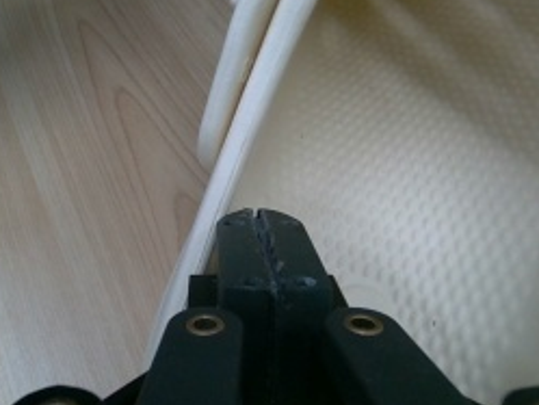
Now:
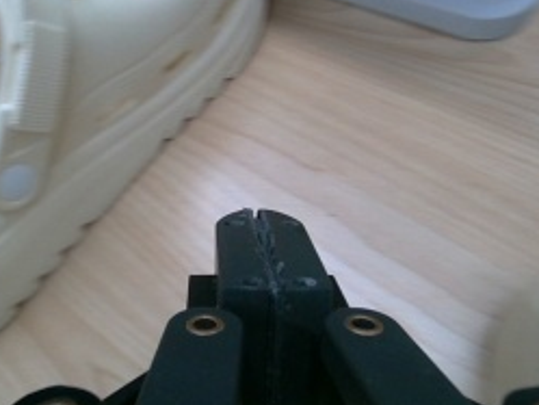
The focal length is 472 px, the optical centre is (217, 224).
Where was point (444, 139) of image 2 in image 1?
out of view
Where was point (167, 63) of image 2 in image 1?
out of view
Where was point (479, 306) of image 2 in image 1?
out of view
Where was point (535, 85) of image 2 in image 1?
out of view
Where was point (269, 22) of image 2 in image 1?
out of view
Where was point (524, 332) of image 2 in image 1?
out of view
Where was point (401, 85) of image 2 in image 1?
out of view
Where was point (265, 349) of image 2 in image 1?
on the gripper
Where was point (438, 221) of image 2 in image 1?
out of view
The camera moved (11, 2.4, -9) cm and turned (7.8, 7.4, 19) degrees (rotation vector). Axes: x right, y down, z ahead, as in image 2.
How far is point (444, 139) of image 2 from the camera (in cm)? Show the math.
Match in image 1: out of view, so can't triangulate
Depth ≈ 20.3 cm
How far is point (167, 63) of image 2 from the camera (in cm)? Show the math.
Match in image 1: out of view, so can't triangulate
Depth ≈ 21.3 cm
